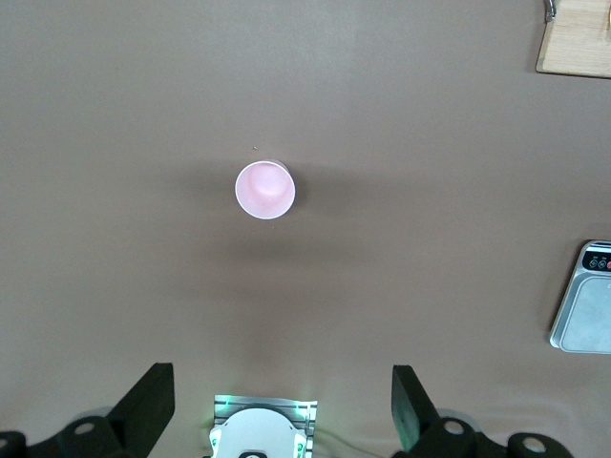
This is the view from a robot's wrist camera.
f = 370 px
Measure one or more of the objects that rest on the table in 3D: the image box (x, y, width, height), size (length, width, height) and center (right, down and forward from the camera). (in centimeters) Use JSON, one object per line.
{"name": "pink cup", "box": [235, 159, 60, 60], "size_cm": [7.5, 6.8, 6.7], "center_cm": [-5.4, -5.8, 52.4]}

